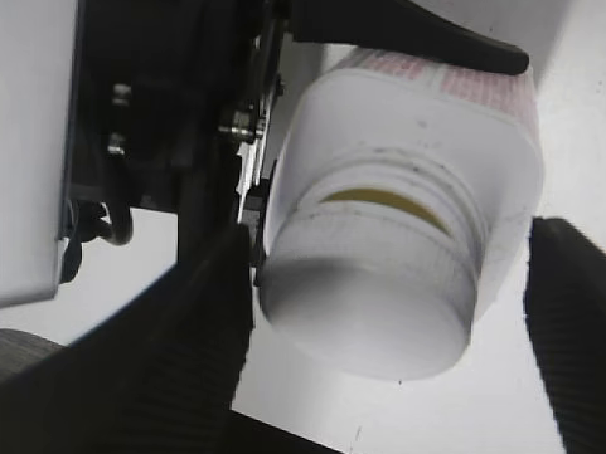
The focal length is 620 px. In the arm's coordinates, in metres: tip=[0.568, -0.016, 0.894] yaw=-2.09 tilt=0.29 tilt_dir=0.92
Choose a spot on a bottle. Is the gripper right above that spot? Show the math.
Bottle: at (406, 191)
Spot straight below the gripper: (390, 266)
Error right in the image ≈ 0.004 m
Error up in the image ≈ 0.019 m
Image right, in the arm's axes = (cos(yaw), sin(yaw)) = (cos(-2.09), sin(-2.09)) = (-0.496, -0.868)
Image up, in the arm's axes = (-sin(yaw), cos(yaw)) = (0.868, -0.496)
Move = error right × image right + error up × image up = 0.004 × (-0.496, -0.868) + 0.019 × (0.868, -0.496) = (0.015, -0.013) m
Goal = tip + move = (0.568, -0.016) + (0.015, -0.013) = (0.583, -0.029) m
Length of the move = √(0.015² + (-0.013)²) = 0.01985 m
Lined up (within 0.02 m)? 0.01985 < 0.02, so yes
